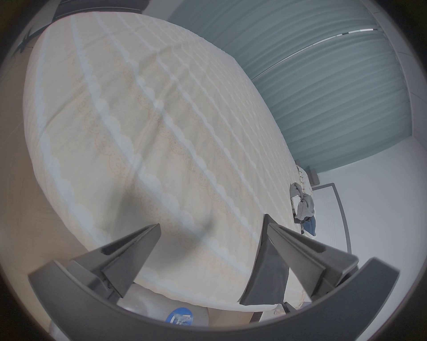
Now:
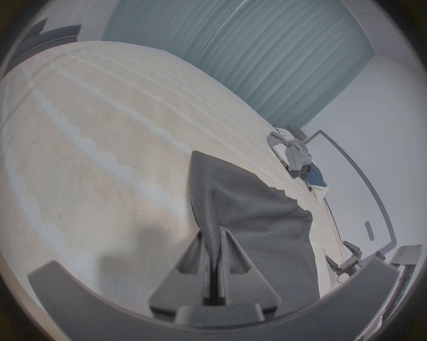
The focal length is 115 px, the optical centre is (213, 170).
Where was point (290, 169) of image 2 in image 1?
[296, 217]
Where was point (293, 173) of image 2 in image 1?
[296, 220]
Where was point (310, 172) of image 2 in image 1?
[308, 221]
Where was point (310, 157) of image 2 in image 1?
[313, 213]
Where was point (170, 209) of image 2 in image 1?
[257, 242]
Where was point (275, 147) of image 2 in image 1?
[293, 198]
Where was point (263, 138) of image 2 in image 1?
[288, 187]
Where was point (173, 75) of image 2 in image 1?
[252, 118]
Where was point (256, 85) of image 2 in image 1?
[298, 122]
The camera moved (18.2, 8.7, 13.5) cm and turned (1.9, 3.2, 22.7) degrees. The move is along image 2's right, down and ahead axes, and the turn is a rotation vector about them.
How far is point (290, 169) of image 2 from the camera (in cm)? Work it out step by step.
Same point in image 1: (296, 217)
Lens distortion: too large to triangulate
Depth ≈ 39.4 cm
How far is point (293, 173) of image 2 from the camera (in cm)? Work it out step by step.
Same point in image 1: (296, 220)
Lens distortion: too large to triangulate
Depth ≈ 40.8 cm
